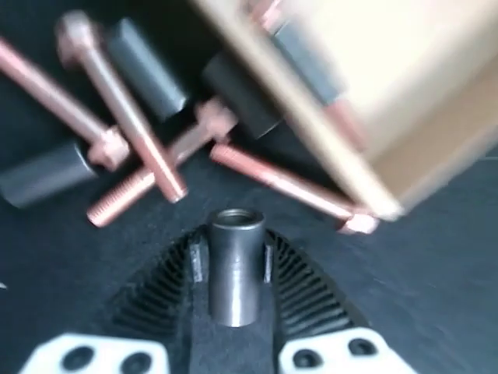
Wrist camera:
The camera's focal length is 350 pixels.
Need the sleeve's length. I need it in meters. Looks like 0.041 meters.
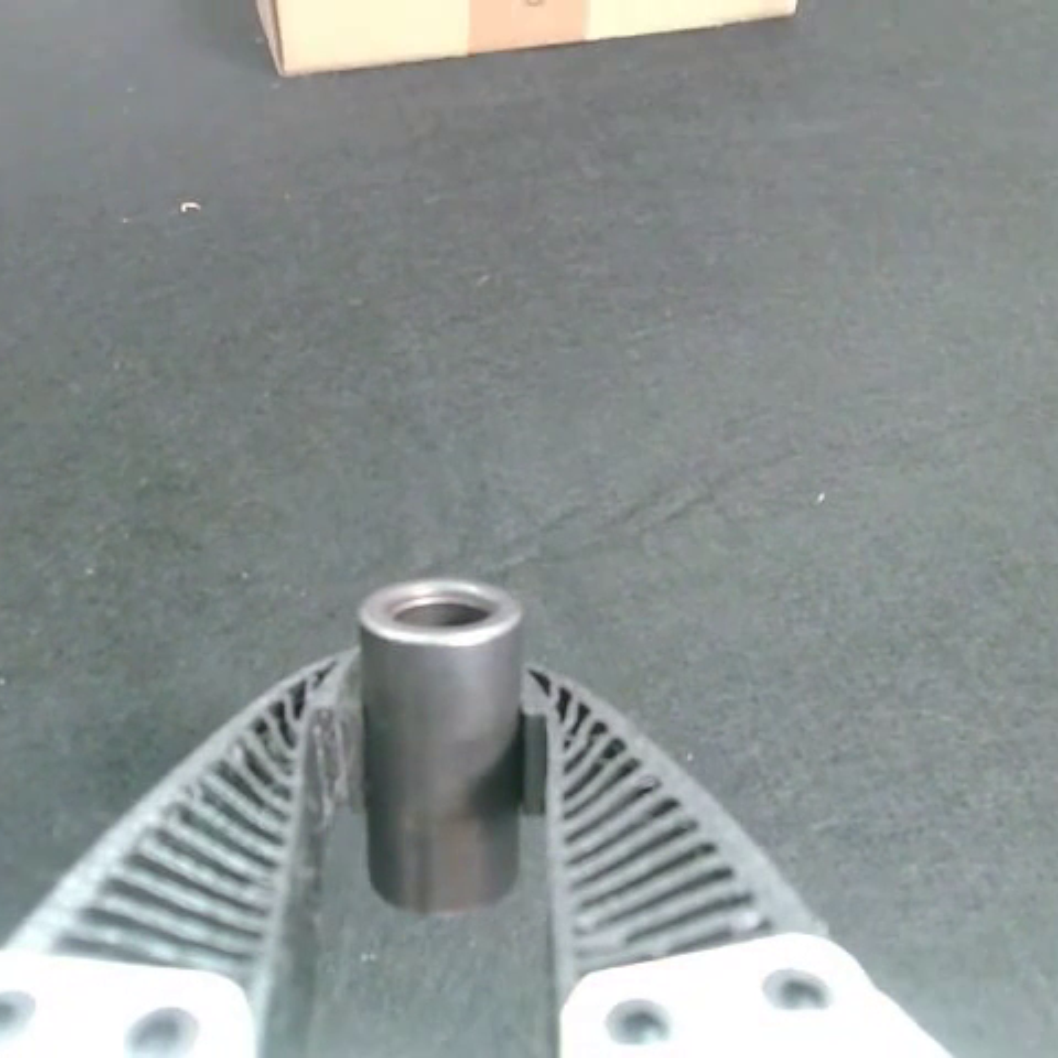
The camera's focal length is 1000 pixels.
Need the upright dark sleeve's length. I need it in meters. Looks like 0.040 meters.
